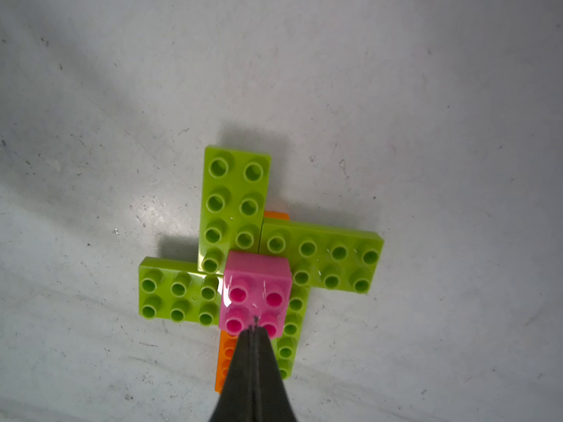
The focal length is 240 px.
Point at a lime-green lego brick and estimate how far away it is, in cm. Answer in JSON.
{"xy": [237, 172], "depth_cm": 11.4}
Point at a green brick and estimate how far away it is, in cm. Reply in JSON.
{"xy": [179, 296], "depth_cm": 13.0}
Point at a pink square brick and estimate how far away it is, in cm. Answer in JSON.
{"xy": [256, 291], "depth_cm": 11.3}
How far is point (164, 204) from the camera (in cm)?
14.3
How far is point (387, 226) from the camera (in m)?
0.146
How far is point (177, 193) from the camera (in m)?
0.141
